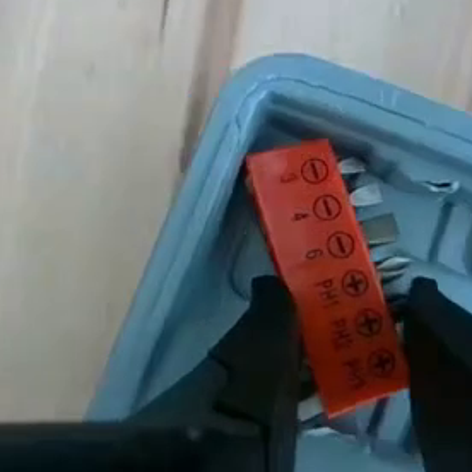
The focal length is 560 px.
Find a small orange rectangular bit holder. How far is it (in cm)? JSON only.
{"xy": [329, 276], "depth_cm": 9.9}
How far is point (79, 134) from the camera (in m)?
0.134
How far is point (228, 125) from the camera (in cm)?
10.5
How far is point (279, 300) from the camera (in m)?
0.094
